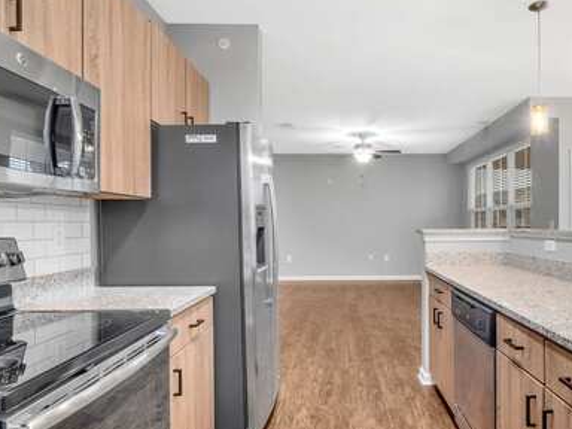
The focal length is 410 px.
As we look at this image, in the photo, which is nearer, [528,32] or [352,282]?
[528,32]

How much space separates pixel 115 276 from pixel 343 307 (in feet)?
13.2

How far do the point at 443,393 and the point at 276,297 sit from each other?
4.09 feet

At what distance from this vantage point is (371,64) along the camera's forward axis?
3.85 m

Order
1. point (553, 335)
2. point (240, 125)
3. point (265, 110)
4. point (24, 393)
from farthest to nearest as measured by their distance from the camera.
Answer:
point (265, 110), point (240, 125), point (553, 335), point (24, 393)

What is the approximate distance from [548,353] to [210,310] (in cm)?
154

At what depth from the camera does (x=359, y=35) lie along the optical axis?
3.25 metres

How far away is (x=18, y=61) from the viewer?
4.31 feet

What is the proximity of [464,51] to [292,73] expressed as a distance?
1.64 metres

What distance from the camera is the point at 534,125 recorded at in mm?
3067

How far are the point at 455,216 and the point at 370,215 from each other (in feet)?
5.95

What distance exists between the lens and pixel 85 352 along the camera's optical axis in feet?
3.68

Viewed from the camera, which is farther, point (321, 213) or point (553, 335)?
point (321, 213)

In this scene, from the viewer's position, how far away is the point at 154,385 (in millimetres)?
1437

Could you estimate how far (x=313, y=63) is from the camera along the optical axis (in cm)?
387

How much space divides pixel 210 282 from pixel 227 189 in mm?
484

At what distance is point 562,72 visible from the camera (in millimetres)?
3794

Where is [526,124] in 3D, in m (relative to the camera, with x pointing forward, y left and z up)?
(4.75, -3.01, 1.13)

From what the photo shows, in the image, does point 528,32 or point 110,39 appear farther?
point 528,32

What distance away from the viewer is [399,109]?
5.34 m

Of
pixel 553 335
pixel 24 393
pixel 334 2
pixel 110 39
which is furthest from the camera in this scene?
pixel 334 2

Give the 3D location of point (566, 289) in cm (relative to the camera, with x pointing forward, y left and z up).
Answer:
(171, -130, -35)

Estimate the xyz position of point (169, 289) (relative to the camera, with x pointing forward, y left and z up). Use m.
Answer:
(2.11, 0.55, -0.37)
